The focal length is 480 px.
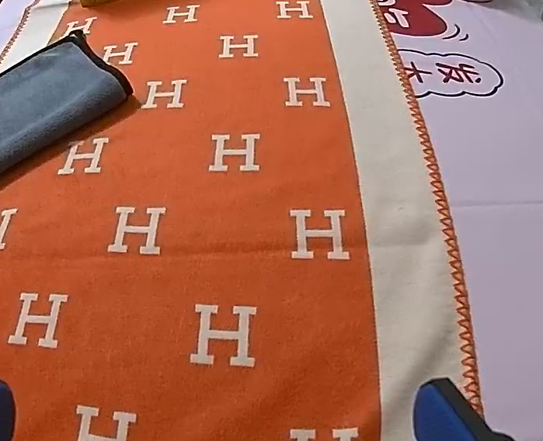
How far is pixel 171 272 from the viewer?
358 millimetres

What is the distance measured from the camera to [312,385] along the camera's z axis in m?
0.30

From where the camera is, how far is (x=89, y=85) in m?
0.47

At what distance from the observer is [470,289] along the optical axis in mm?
341

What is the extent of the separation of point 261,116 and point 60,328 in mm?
269

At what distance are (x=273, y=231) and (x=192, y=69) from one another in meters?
0.24

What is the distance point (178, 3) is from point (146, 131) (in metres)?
0.27

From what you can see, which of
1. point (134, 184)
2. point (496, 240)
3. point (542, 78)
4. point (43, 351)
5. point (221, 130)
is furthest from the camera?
point (542, 78)

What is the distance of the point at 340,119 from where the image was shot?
452 mm

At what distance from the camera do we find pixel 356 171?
0.41m

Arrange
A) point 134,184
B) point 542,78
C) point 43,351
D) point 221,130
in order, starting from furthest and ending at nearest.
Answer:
point 542,78 > point 221,130 > point 134,184 > point 43,351

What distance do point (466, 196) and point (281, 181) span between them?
16.4 centimetres

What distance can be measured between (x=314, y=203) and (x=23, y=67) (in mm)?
420

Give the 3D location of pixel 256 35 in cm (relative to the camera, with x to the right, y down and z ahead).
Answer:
(-1.4, -22.4, 54.6)

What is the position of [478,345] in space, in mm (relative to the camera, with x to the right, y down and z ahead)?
(152, 87, 313)

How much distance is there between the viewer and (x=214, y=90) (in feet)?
1.59

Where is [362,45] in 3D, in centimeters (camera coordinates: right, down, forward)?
(11.0, -20.4, 52.4)

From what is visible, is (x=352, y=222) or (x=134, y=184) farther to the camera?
(x=134, y=184)

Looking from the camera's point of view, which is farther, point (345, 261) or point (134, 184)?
point (134, 184)

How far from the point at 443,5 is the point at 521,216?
1.196 feet

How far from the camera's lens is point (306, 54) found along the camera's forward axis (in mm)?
516

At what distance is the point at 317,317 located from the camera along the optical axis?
0.33 meters

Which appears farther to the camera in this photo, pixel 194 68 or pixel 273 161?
pixel 194 68
